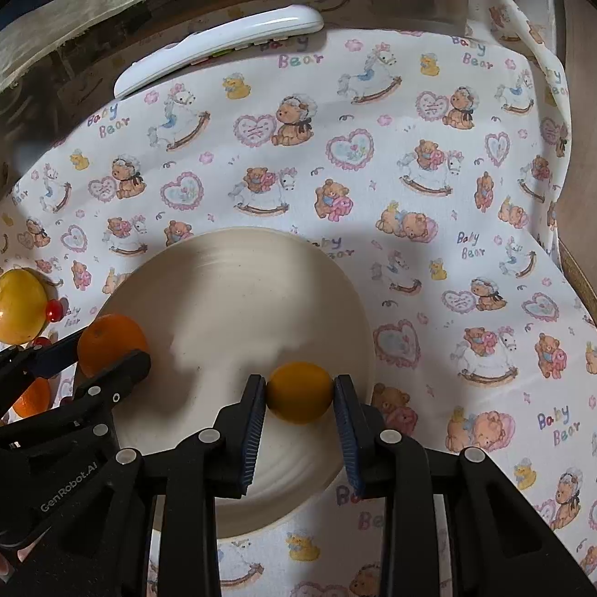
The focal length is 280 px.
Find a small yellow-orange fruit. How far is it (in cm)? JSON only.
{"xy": [299, 391], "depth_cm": 11.5}
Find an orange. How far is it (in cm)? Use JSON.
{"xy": [111, 342], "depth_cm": 14.2}
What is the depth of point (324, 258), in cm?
16.1
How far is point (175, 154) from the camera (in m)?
0.166
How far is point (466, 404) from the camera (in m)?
0.135
